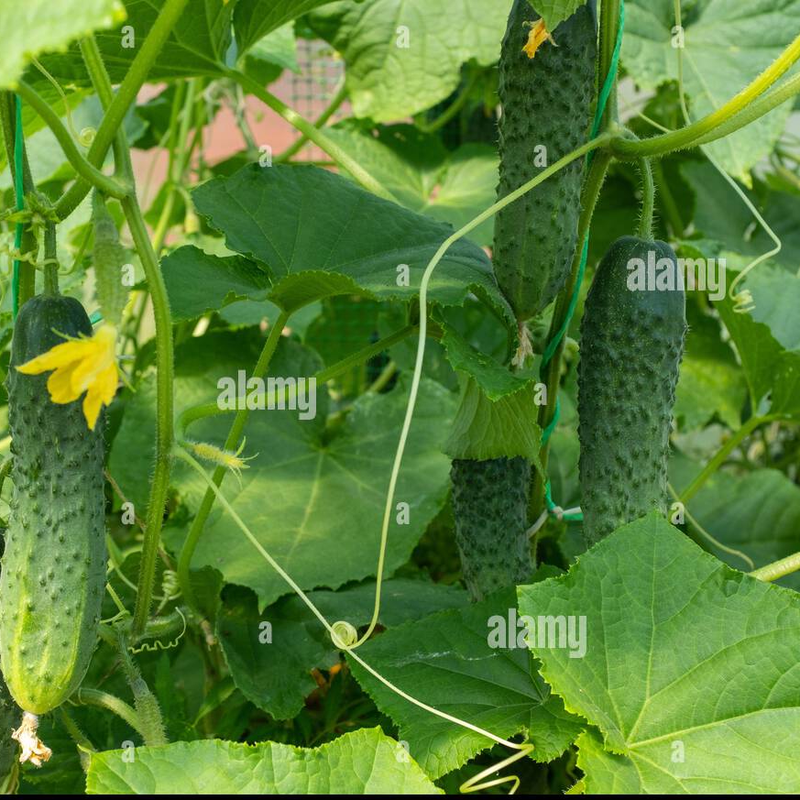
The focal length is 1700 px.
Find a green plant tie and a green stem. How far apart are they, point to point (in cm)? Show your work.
Green plant tie: at (17, 206), depth ≈ 48.4 cm
Green stem: at (162, 344), depth ≈ 46.1 cm
Offset across the image ≈ 5.9 cm
Depth offset = 48.4 − 46.1 = 2.3 cm
Total distance = √(offset across the image² + depth offset²) = √(5.9² + 2.3²) = 6.3 cm
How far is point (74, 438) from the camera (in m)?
0.452
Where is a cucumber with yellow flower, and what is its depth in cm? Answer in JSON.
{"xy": [55, 508], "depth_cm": 45.0}
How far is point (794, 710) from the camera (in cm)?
47.1
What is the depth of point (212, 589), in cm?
60.4
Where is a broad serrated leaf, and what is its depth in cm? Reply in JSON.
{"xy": [262, 768], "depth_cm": 46.2}
